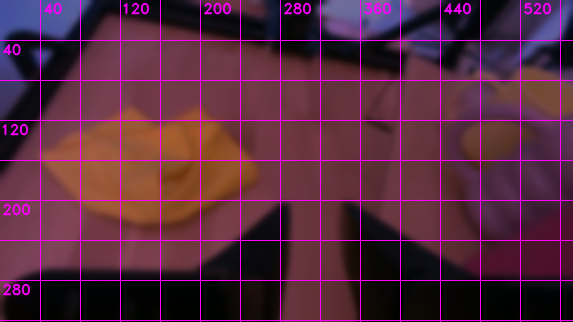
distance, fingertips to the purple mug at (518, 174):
20.8 centimetres
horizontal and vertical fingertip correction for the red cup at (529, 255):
right 14.8 centimetres, down 6.6 centimetres
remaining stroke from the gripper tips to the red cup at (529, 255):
6.1 centimetres
